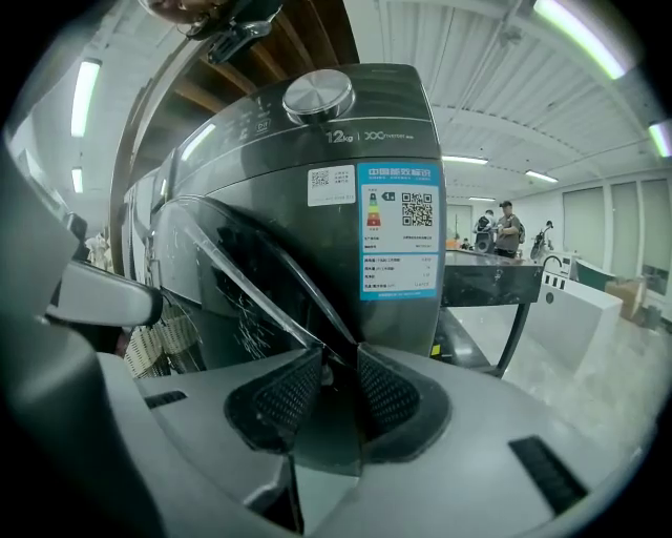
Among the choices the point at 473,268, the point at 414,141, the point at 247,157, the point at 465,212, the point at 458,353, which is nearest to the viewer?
the point at 414,141

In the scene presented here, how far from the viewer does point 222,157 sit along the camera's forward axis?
0.452 ft

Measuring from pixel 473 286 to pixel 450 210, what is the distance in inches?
206.78

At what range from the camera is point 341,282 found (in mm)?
128

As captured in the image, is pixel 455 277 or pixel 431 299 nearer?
pixel 431 299

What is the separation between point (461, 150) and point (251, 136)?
13.556ft

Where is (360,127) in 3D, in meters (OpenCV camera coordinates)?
(0.019, -0.119, 0.107)

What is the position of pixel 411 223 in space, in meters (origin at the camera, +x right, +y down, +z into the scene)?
(0.056, -0.034, 0.113)

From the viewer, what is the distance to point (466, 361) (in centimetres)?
60.2

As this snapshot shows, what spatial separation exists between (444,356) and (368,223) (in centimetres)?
88.6

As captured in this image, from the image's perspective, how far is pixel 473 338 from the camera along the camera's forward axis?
74.7 centimetres

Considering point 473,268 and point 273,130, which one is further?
point 473,268

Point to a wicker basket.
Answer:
(159, 348)

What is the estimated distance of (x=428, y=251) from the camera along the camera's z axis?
11.4 centimetres

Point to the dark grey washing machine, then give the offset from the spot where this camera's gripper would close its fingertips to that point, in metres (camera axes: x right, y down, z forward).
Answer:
(357, 159), offset (0.022, -0.140, 0.005)

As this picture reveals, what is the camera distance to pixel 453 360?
2.048 ft

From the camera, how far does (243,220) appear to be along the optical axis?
135 millimetres

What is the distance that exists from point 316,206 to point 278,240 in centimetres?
4.5

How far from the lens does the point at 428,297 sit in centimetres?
12.0
